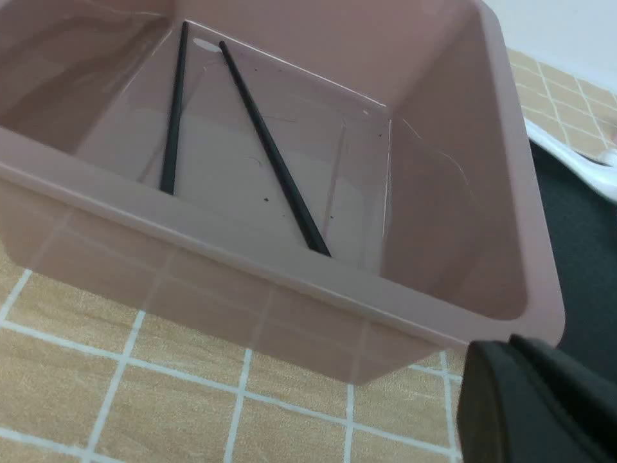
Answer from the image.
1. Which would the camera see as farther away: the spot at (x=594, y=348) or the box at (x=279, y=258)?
The spot at (x=594, y=348)
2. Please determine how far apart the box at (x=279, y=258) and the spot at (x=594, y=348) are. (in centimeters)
25.8 cm
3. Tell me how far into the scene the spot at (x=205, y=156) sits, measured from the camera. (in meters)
0.329 m
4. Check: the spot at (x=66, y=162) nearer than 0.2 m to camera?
Yep
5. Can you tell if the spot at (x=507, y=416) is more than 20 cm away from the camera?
Nope
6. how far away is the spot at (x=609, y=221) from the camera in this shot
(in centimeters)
45.1 cm
